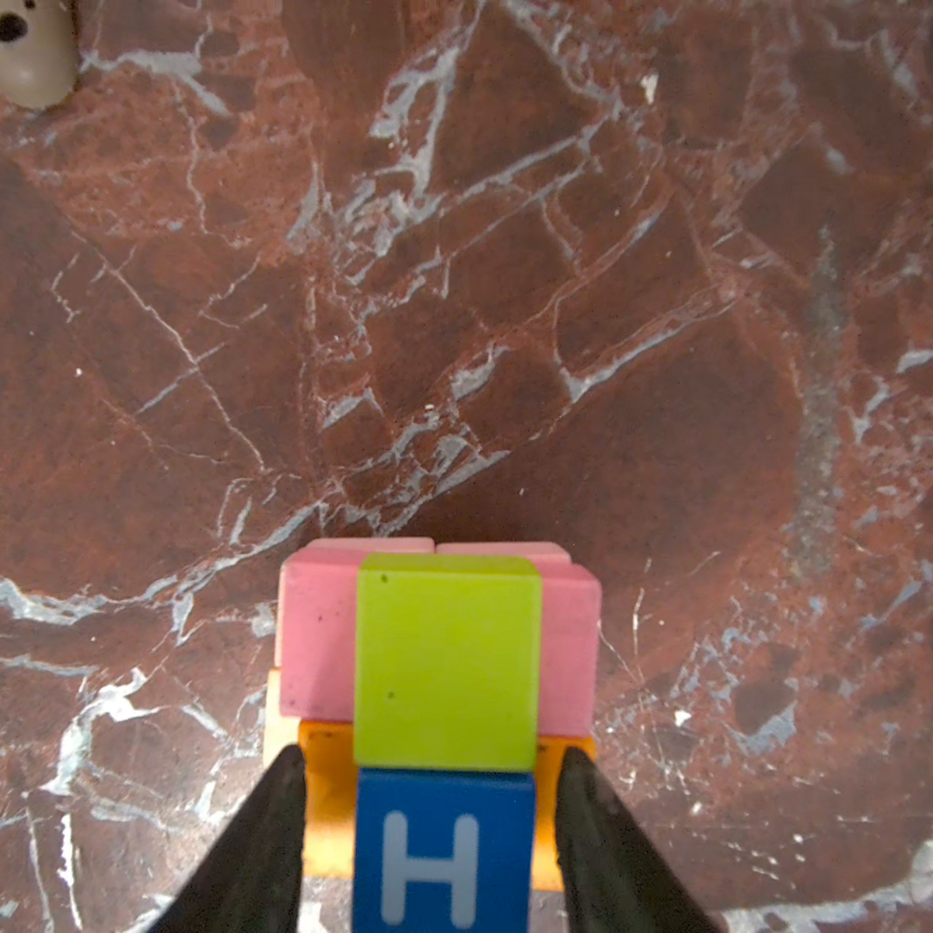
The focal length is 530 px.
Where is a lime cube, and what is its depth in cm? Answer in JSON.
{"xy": [445, 662], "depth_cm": 8.5}
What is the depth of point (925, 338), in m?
0.140
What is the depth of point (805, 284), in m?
0.140
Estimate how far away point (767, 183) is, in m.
0.138
